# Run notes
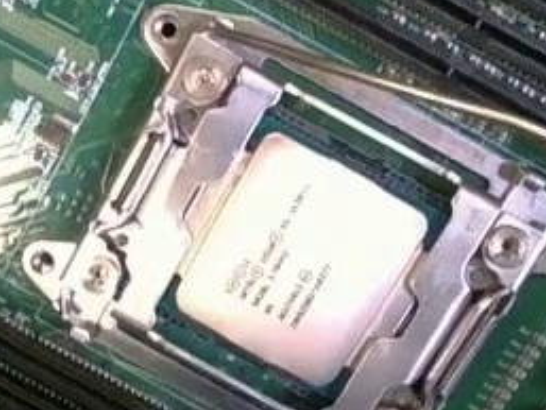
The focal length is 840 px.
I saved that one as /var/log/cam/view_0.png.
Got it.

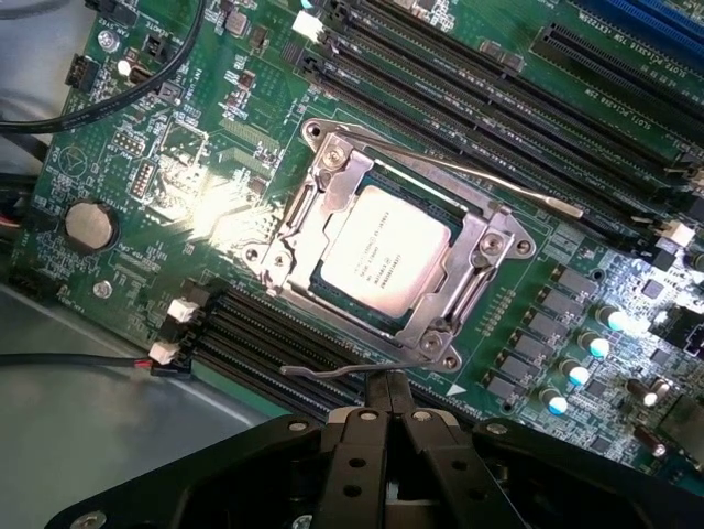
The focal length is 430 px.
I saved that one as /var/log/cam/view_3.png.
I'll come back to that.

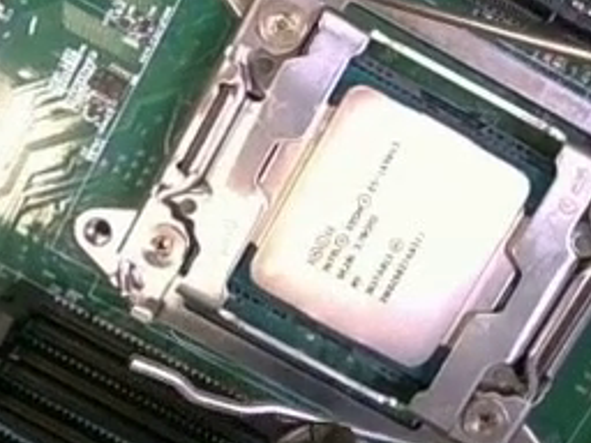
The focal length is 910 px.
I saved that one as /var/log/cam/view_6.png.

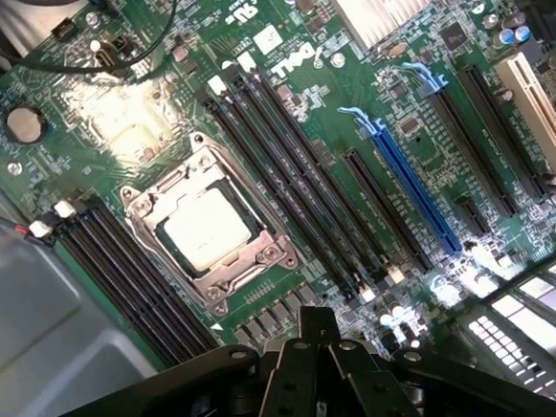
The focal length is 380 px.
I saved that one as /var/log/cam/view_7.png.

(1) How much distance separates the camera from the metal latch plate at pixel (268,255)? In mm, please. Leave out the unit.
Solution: 230
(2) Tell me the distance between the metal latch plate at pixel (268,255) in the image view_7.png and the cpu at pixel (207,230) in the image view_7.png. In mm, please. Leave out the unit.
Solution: 40
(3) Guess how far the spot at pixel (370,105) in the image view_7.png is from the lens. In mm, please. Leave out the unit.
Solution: 220
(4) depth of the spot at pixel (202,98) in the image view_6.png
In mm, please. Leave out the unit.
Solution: 168
